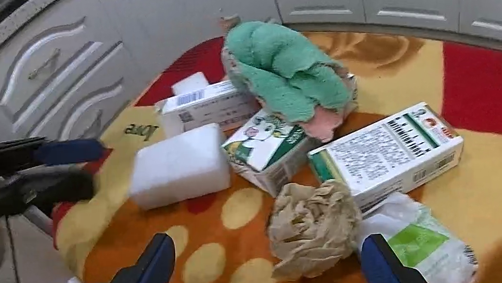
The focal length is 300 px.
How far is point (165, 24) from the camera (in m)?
0.863
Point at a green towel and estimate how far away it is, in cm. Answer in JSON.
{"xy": [285, 70], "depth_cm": 21.6}
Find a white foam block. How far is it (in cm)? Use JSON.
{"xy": [179, 167], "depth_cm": 23.8}
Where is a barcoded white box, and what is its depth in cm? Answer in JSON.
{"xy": [203, 109], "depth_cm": 27.4}
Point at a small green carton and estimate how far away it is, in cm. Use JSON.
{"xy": [266, 152], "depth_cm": 20.9}
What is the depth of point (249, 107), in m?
0.278
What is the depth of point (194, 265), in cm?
20.6
